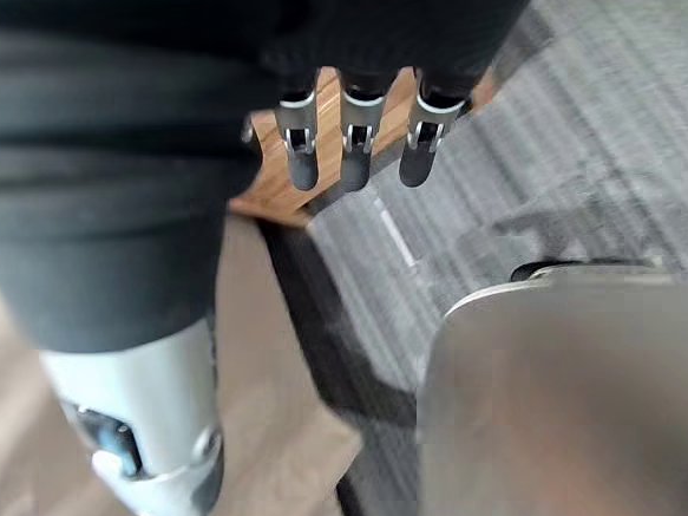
Point x=169, y=402 — depth? Reply in plain English. That's 2.7 in.
Point x=512, y=82 — depth? Reply in plain English. That's 23.0 in.
Point x=399, y=53 — depth? Reply in plain English. That's 2.5 in.
Point x=378, y=227 — depth? Reply in plain English. That's 26.6 in.
Point x=476, y=428 — depth? Reply in plain English. That's 7.9 in.
Point x=652, y=406 — depth? Reply in plain English. That's 6.3 in.
Tell me the distance from the camera to point x=545, y=227. Reply in plain English. It's about 21.7 in away.
Measure how far point x=169, y=402 and point x=652, y=406 are from each other. Reply in plain English. Approximately 7.9 in.
